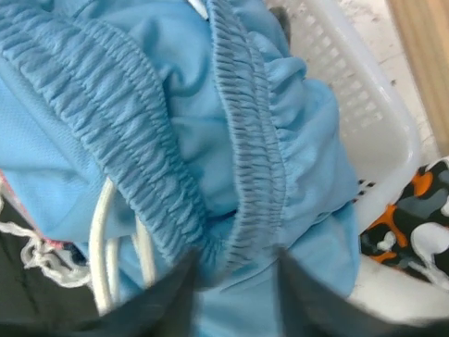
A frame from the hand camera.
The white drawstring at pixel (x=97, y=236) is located 0.06 meters from the end effector's fingertips.
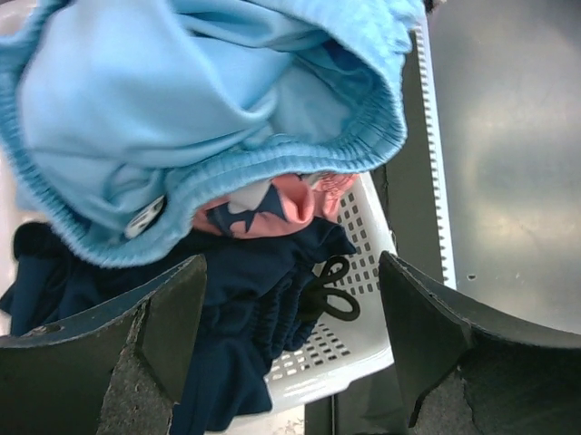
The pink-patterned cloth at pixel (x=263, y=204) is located 0.07 meters from the end effector's fingertips.
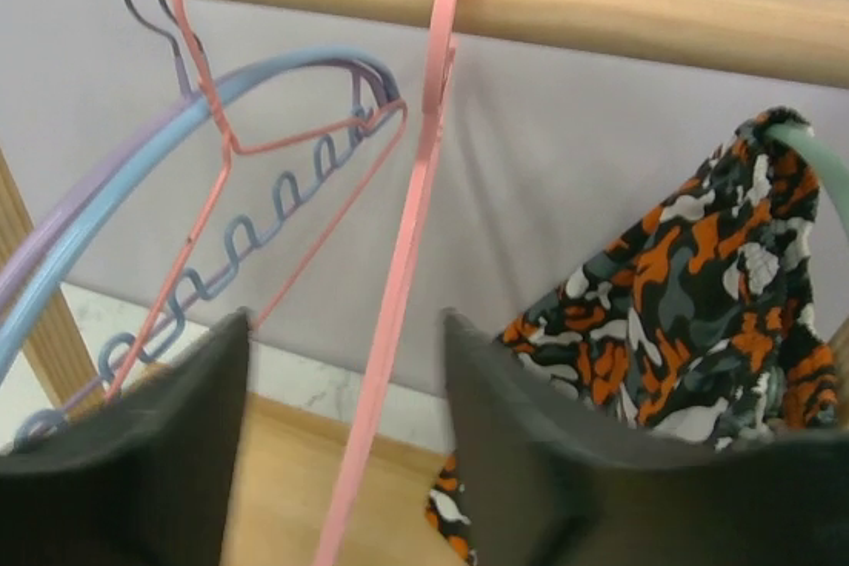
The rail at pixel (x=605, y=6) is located 0.14 meters from the end effector's fingertips.
